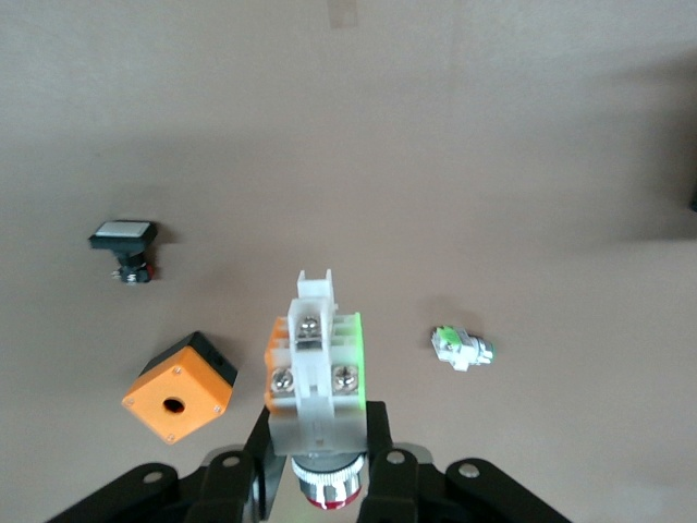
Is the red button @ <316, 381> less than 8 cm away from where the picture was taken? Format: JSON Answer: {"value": false}
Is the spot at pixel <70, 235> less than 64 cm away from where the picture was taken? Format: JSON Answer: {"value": true}
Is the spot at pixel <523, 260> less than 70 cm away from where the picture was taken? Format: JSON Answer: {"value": true}
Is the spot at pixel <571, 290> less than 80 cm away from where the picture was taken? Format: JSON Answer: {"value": true}
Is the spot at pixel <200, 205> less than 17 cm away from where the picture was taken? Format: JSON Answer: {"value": false}
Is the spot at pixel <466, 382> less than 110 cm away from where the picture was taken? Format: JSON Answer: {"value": true}
